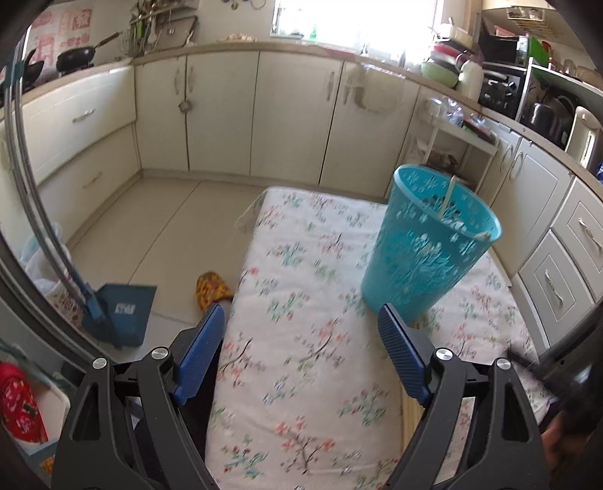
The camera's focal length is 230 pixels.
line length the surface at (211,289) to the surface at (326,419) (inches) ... 22
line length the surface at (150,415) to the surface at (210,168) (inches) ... 51
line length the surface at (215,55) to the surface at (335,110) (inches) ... 25
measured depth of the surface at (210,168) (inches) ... 46
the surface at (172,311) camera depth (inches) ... 25
